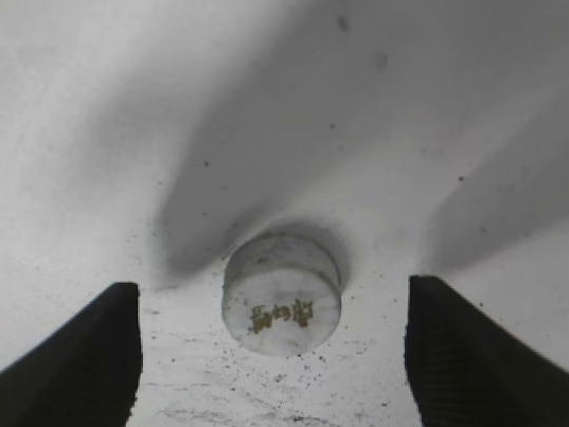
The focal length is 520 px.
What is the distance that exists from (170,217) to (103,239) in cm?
1.8

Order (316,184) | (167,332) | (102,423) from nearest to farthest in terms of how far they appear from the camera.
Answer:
(102,423) → (316,184) → (167,332)

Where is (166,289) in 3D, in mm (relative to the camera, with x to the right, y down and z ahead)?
(-30, 19, 132)

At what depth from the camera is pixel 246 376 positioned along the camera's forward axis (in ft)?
0.49

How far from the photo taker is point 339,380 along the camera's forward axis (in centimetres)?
14.9

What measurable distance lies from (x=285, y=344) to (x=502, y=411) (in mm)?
59

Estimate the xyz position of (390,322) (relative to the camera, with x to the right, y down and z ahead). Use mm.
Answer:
(28, 29, 137)

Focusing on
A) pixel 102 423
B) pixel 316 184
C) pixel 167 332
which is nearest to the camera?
pixel 102 423

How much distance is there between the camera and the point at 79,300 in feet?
0.44

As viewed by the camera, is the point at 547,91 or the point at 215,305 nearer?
the point at 547,91

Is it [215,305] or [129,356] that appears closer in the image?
[129,356]

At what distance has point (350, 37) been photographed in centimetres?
9.9

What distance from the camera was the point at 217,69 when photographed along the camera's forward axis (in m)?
0.10

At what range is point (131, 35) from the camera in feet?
0.33

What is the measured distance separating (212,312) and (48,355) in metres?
0.06

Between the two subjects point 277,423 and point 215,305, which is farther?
point 277,423

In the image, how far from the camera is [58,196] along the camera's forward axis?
11.9 centimetres

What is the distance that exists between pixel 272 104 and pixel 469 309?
0.06 meters

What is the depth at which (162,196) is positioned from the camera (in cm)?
11.8

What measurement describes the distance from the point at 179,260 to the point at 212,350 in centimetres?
3.1

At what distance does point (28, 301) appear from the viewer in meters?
0.14

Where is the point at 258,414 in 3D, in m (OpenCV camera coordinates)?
(-0.008, 0.060, 0.157)
